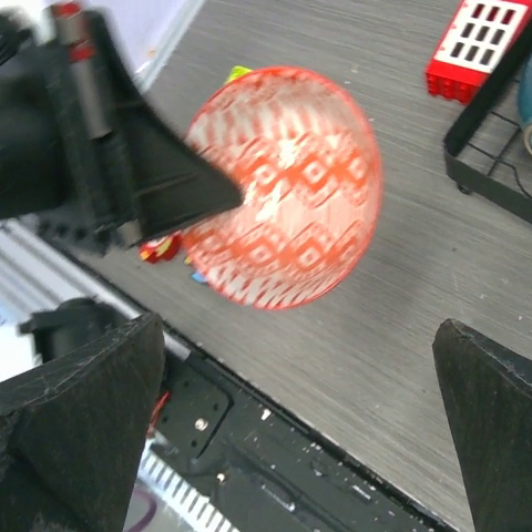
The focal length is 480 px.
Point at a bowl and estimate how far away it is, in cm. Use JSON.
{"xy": [279, 130], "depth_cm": 26.3}
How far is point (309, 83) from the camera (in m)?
0.225
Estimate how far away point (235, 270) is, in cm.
27.0
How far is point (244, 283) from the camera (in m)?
0.264
